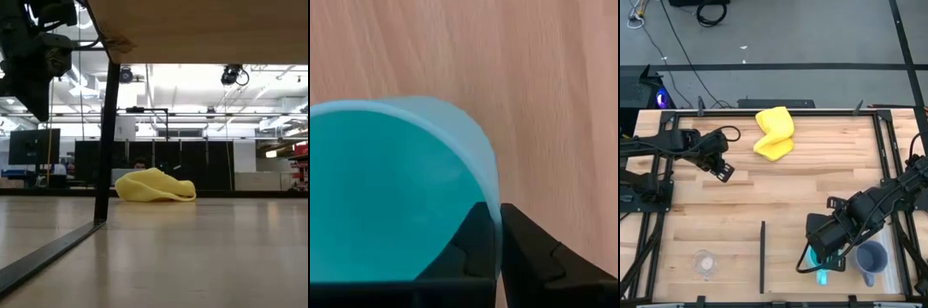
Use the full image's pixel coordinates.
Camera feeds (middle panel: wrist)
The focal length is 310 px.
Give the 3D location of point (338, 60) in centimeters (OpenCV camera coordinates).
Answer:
(-13.7, -10.2, 34.8)

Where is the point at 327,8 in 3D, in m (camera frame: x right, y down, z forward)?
(-0.145, -0.155, 0.341)

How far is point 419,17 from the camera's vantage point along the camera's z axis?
332mm

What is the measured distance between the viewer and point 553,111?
1.073 feet

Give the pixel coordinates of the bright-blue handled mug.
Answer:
[358,199]

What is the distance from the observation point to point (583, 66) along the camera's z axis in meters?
0.318

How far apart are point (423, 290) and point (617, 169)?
1.106 feet

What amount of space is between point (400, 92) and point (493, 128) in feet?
0.354

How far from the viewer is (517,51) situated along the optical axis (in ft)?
1.062

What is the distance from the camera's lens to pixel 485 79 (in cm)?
33.1

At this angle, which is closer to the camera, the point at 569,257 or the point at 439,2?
the point at 569,257

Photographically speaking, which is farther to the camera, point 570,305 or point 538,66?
point 538,66

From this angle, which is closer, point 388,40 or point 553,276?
point 553,276

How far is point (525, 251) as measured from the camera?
0.072m

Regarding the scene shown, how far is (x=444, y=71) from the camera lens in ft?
1.102

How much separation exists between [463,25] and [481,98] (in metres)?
0.076

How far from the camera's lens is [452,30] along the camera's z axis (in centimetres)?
32.9
